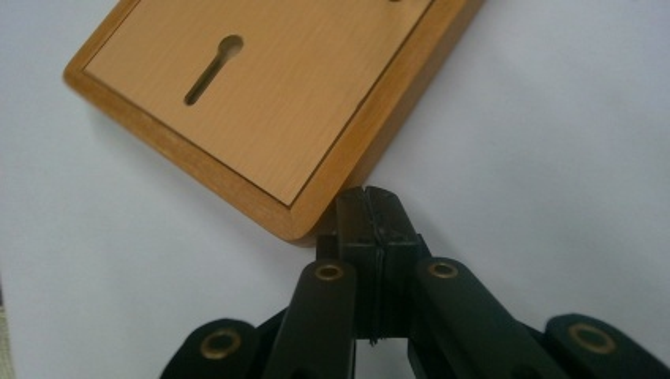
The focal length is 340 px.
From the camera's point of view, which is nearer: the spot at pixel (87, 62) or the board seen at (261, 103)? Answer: the board seen at (261, 103)
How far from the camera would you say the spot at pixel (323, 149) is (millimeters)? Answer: 130 millimeters
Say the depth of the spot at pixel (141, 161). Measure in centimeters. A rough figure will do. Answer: 16 centimeters
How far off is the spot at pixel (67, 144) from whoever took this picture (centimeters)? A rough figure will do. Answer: 16 centimeters
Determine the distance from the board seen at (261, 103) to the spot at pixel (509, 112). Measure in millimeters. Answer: 98 millimeters
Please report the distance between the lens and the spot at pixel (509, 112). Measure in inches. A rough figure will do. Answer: 5 inches
